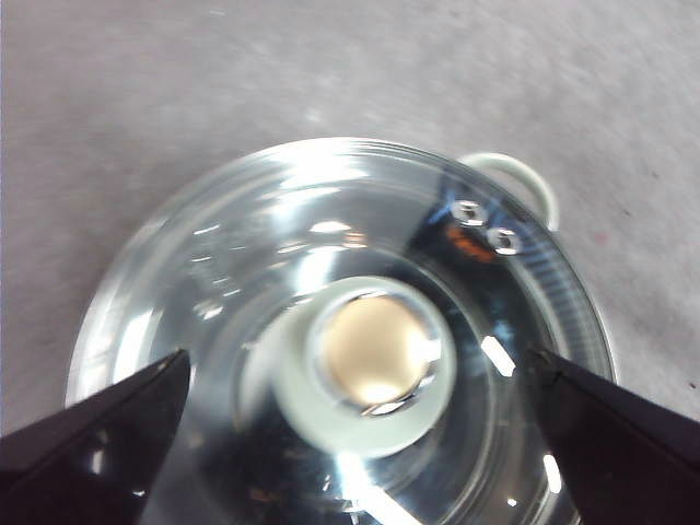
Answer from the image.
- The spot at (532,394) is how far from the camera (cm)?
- 13.1cm
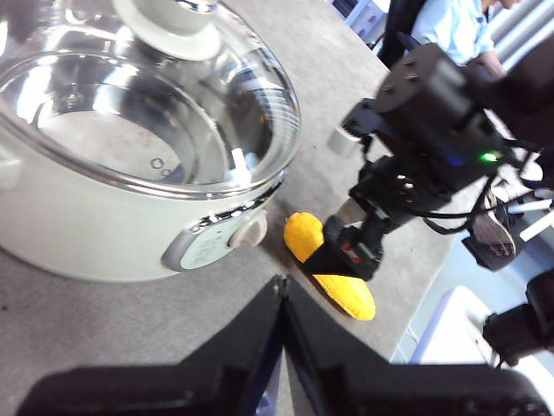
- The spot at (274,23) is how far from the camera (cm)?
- 72.4cm
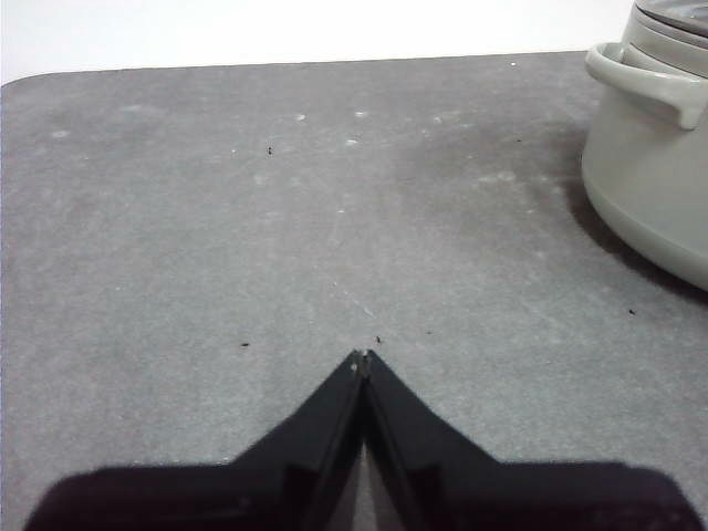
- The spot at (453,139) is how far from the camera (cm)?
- 48.2cm
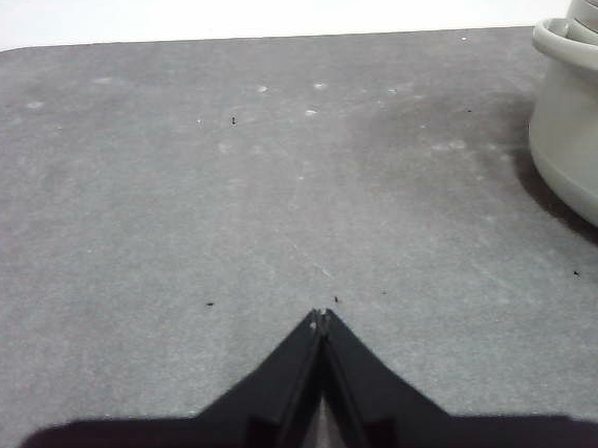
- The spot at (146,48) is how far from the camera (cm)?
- 66.7cm
